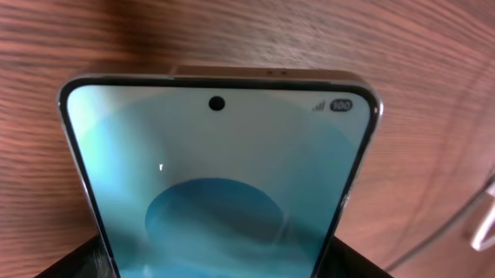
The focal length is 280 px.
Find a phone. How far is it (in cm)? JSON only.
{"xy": [219, 148], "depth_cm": 6.2}
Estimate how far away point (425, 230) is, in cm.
28.0
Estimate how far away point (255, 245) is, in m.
0.08
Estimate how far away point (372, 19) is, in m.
0.11
